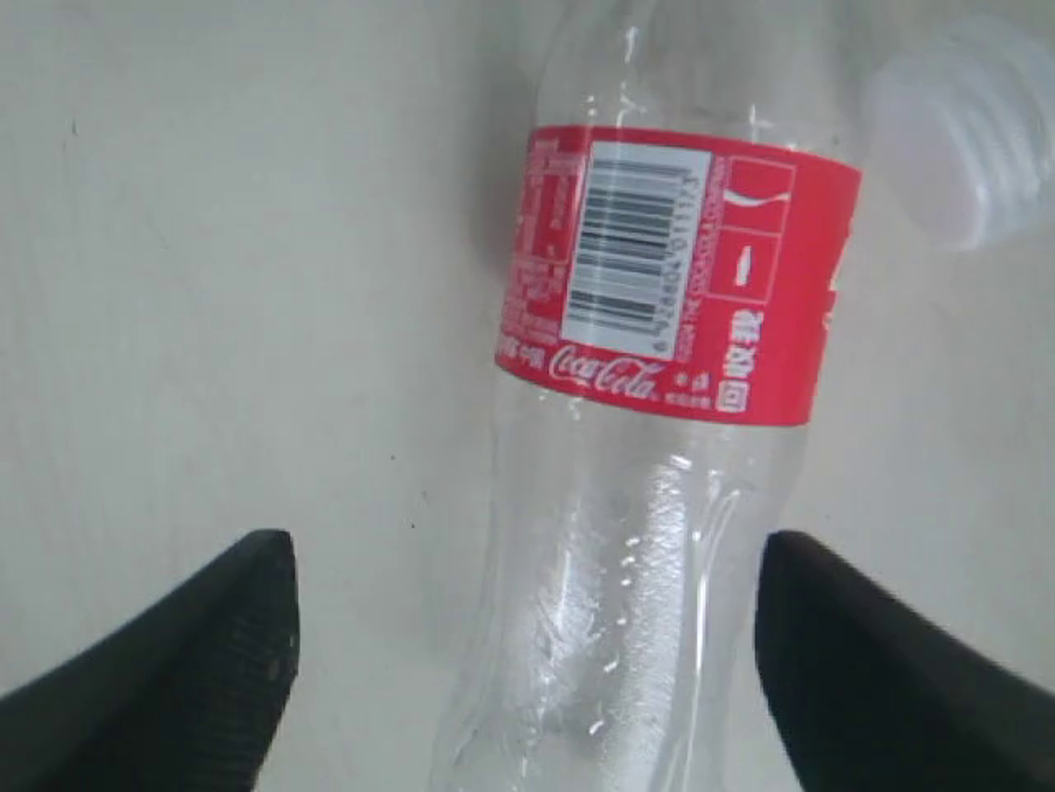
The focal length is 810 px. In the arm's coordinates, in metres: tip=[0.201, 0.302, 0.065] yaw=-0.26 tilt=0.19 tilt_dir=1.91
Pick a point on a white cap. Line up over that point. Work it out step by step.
White cap: pixel (973, 124)
Spot straight below the gripper: (562, 435)
Gap right in the picture ≈ 0.073 m
Gap up in the picture ≈ 0.071 m
Picture right, in the arm's axes = (cos(yaw), sin(yaw)) = (cos(-0.26), sin(-0.26)) = (0.966, -0.257)
Picture up, in the arm's axes = (-sin(yaw), cos(yaw)) = (0.257, 0.966)
Move = gap right × picture right + gap up × picture up = 0.073 × (0.966, -0.257) + 0.071 × (0.257, 0.966) = (0.089, 0.050) m
New position = tip + move = (0.201, 0.302) + (0.089, 0.050) = (0.290, 0.352) m
Distance to move = √(0.089² + 0.050²) = 0.102 m
Lined up already (within 0.02 m)? 0.102 ≥ 0.02, so no
